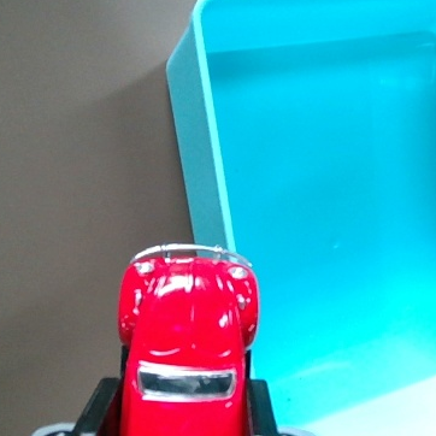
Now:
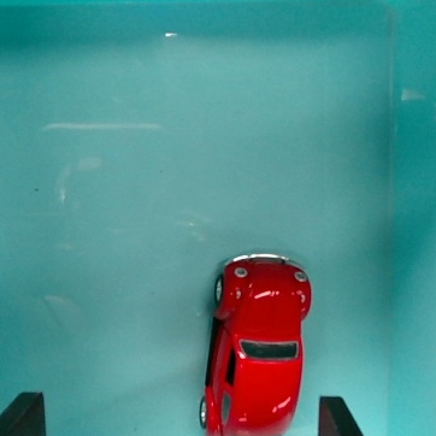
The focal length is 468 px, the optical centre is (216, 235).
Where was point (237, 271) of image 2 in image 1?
moved
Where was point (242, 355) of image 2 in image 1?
moved
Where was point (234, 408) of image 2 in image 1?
moved
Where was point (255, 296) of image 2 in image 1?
moved
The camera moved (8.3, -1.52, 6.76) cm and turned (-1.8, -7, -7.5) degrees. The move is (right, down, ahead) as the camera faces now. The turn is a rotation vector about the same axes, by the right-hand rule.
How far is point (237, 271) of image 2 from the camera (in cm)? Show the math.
Match in image 1: it moved, so can't triangulate
Depth by eye ≈ 22.7 cm
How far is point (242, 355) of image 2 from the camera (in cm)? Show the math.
Match in image 1: it moved, so can't triangulate
Depth by eye ≈ 21.0 cm
